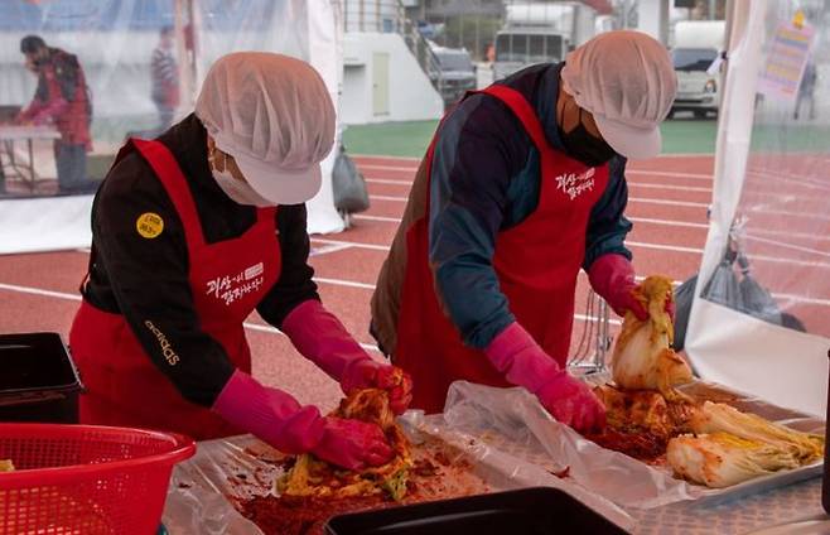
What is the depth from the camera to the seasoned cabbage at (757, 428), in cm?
211.7
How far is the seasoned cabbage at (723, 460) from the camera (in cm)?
196.1
